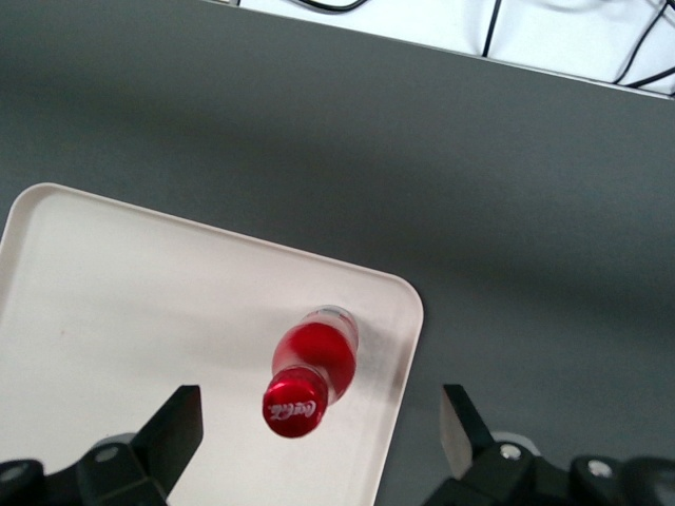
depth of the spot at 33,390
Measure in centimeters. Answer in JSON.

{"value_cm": 36.0}

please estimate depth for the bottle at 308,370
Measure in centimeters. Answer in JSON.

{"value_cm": 19.0}

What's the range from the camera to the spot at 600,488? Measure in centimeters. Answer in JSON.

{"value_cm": 8.3}

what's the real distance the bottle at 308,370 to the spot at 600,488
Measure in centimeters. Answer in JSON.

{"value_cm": 12.8}

